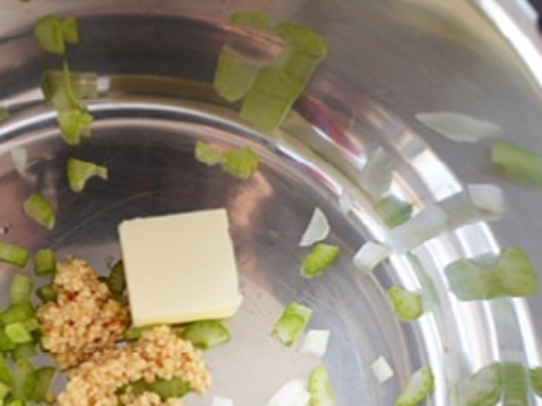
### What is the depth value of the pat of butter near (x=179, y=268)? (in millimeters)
about 477 millimeters

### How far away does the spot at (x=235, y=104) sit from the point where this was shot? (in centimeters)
about 50.0 centimeters

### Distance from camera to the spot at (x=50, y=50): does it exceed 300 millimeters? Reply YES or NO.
YES

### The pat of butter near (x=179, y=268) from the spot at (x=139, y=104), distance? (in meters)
about 0.057 meters

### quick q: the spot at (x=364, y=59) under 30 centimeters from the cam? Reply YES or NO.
NO

